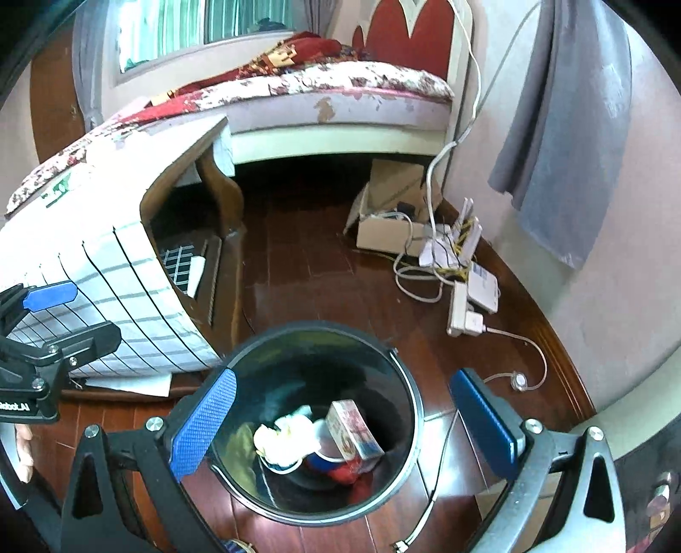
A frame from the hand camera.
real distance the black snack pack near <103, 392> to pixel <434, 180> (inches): not in view
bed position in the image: <341, 98>
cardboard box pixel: <392, 213>
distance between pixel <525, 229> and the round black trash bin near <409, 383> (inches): 14.7
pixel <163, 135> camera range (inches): 15.7
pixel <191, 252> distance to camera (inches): 25.6
